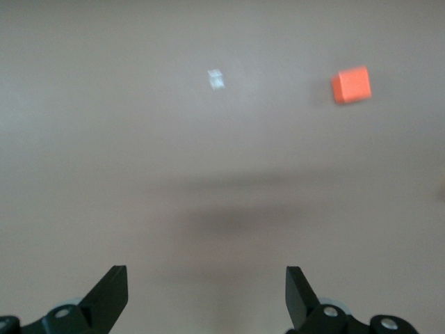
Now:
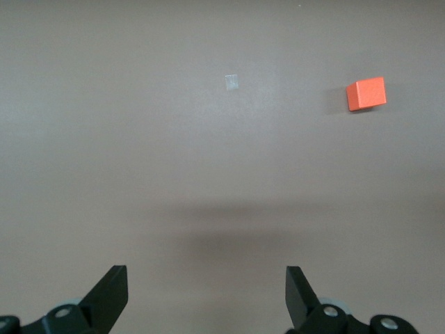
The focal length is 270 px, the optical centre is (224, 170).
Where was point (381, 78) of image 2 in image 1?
[364, 69]
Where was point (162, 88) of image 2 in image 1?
[147, 89]
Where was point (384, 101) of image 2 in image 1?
[368, 92]
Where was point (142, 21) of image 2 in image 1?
[123, 22]
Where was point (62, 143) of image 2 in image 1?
[56, 149]
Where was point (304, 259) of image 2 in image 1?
[296, 248]
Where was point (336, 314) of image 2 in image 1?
on the gripper
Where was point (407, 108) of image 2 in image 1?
[393, 97]
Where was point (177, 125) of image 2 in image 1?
[165, 125]
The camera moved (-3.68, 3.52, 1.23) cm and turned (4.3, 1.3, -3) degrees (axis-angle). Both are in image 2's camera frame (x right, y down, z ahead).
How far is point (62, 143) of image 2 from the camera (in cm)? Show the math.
In image 1: (56, 149)
Lens distortion: small
With the camera's turn undone = (56, 149) rotated by (-4.3, -1.3, 3) degrees = (49, 160)
Parallax in y = 160 - 143 = 17 px
Pixels from centre = 160 - 170 = -10 px
Depth = (focal length * move down - pixels from centre * move ahead) / parallax = (270 * 3.52 - (-10) * 1.23) / 17 = (950.4 - (-12.3)) / 17 = 962.7 / 17 = 56.6 cm
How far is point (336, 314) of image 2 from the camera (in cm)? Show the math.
In image 1: it moves with the camera, so can't triangulate
Depth ~ 10.2 cm
